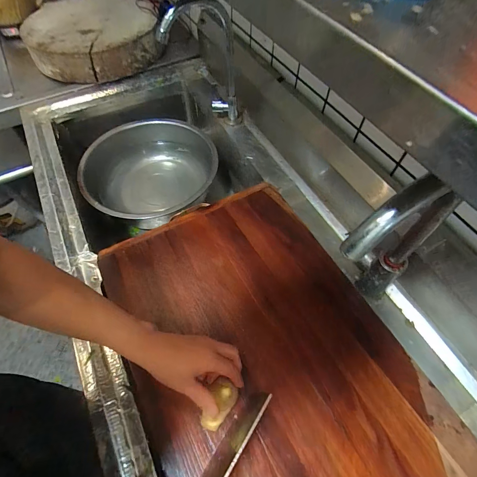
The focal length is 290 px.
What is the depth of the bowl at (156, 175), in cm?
82.2
